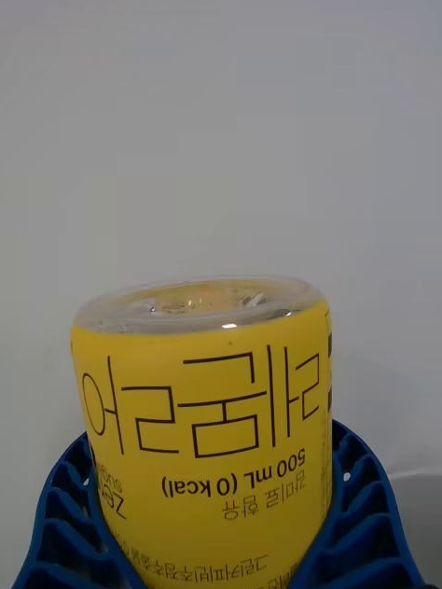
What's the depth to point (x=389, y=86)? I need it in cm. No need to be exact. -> About 30 cm
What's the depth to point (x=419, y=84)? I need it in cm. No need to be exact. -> About 30 cm
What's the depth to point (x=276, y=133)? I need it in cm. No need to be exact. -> About 27 cm
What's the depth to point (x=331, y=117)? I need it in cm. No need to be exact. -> About 29 cm
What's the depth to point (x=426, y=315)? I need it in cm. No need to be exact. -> About 32 cm
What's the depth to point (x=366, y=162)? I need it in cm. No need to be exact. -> About 30 cm
